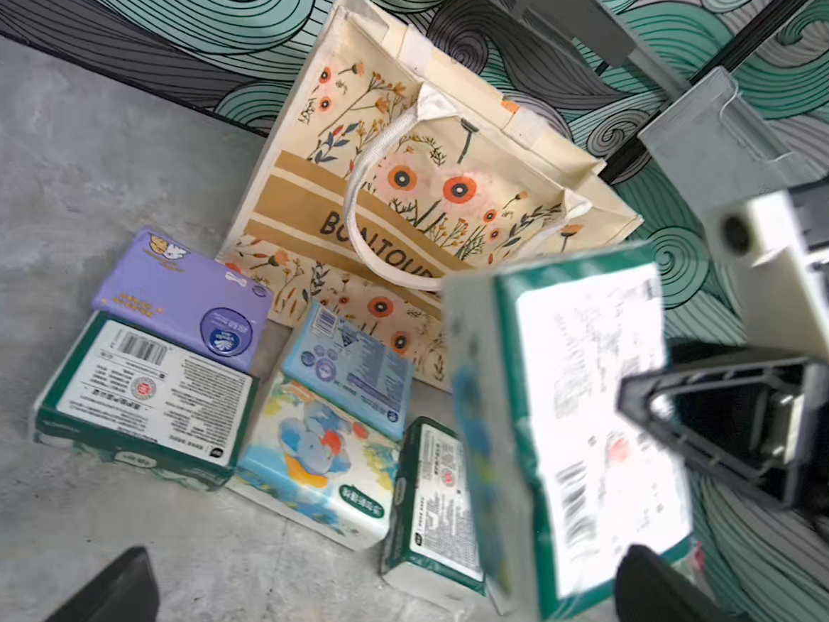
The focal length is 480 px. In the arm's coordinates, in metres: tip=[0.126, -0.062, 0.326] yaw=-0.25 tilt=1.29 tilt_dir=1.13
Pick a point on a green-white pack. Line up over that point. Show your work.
Green-white pack: pixel (558, 322)
Spot straight below the gripper: below the picture
Error right in the picture ~ 0.086 m
Error up in the picture ~ 0.097 m
Picture right, in the arm's axes = (cos(yaw), sin(yaw)) = (cos(-0.25), sin(-0.25)) = (0.969, -0.247)
Picture up, in the arm's axes = (-sin(yaw), cos(yaw)) = (0.247, 0.969)
Move = error right * picture right + error up * picture up = 0.086 * (0.969, -0.247) + 0.097 * (0.247, 0.969) = (0.107, 0.073) m
Goal = tip + move = (0.126, -0.062) + (0.107, 0.073) = (0.233, 0.011) m
Length of the move = sqrt(0.107**2 + 0.073**2) = 0.130 m
Lined up already (within 0.02 m)? 0.130 >= 0.02, so no
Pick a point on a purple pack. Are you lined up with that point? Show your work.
Purple pack: pixel (170, 290)
Spot straight below the gripper: below the picture
Error right in the picture ~ -0.052 m
Error up in the picture ~ 0.258 m
Picture right, in the arm's axes = (cos(yaw), sin(yaw)) = (cos(-0.25), sin(-0.25)) = (0.969, -0.247)
Picture up, in the arm's axes = (-sin(yaw), cos(yaw)) = (0.247, 0.969)
Move = error right * picture right + error up * picture up = -0.052 * (0.969, -0.247) + 0.258 * (0.247, 0.969) = (0.013, 0.263) m
Goal = tip + move = (0.126, -0.062) + (0.013, 0.263) = (0.139, 0.201) m
Length of the move = sqrt(0.013**2 + 0.263**2) = 0.263 m
Lined up (within 0.02 m)? 0.263 >= 0.02, so no
